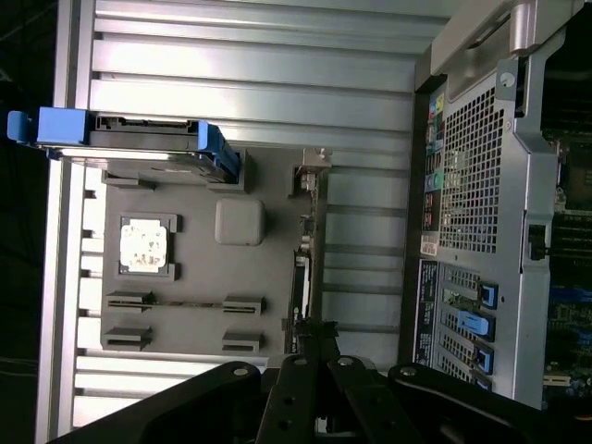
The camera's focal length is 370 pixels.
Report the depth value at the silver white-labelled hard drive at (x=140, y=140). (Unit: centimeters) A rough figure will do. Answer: about 21 centimeters
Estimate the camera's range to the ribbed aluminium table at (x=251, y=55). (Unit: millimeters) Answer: about 365 millimeters
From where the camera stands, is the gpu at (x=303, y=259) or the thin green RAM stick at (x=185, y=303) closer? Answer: the gpu
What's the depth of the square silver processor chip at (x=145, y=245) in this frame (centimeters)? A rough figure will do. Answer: about 34 centimeters
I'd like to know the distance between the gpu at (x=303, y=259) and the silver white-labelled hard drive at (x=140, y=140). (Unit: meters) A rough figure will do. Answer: about 0.15 meters
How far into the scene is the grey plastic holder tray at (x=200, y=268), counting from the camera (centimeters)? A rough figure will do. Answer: about 36 centimeters
